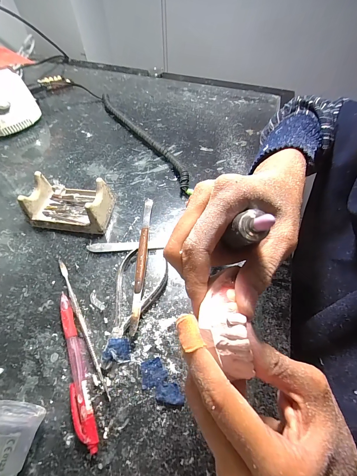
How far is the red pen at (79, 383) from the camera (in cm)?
22.2
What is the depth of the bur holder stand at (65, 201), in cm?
30.4
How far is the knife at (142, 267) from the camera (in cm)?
28.0
